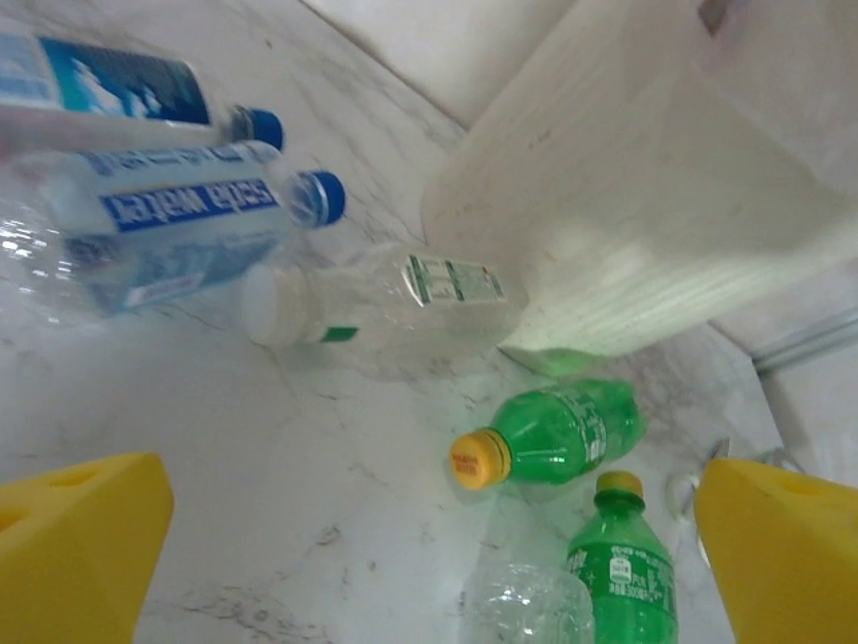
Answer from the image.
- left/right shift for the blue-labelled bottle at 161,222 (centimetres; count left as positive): 10.7
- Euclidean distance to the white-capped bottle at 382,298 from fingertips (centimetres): 18.5
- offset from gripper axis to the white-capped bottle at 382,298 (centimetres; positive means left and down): [2.7, 5.3]
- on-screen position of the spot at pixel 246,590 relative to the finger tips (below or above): below
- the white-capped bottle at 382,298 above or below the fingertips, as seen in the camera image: above
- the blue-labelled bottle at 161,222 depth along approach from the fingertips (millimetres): 126
